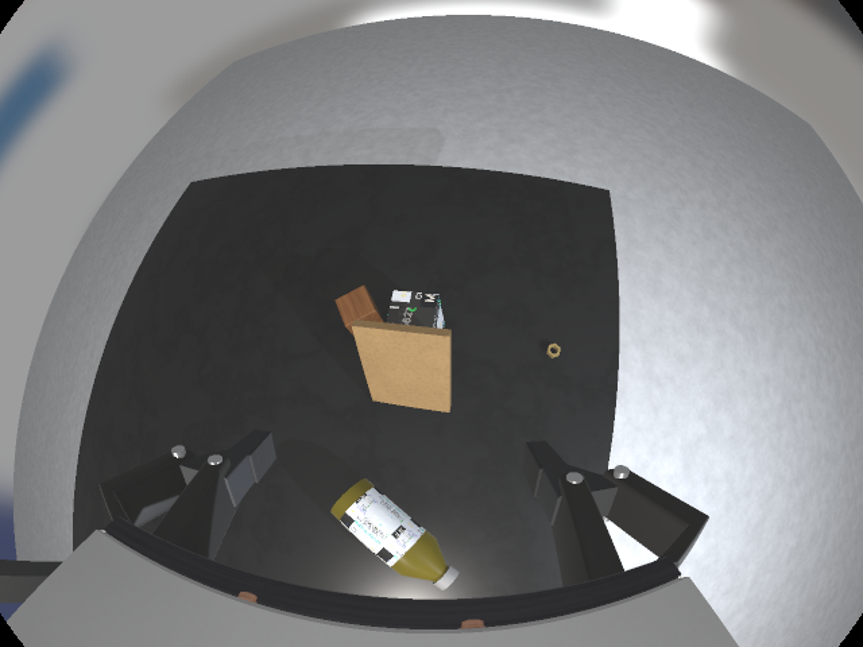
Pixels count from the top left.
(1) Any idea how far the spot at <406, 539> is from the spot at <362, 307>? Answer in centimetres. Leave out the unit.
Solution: 29
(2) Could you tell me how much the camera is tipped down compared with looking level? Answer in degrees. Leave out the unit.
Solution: 66
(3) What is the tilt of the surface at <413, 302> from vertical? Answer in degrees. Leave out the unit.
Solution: 90
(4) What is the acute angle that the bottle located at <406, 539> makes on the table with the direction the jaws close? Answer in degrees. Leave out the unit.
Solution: 39
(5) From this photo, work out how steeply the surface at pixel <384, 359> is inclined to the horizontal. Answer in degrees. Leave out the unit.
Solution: 63
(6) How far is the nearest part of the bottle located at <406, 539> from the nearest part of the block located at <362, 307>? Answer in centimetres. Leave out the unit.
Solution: 19
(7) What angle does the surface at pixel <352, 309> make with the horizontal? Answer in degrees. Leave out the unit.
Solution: 0
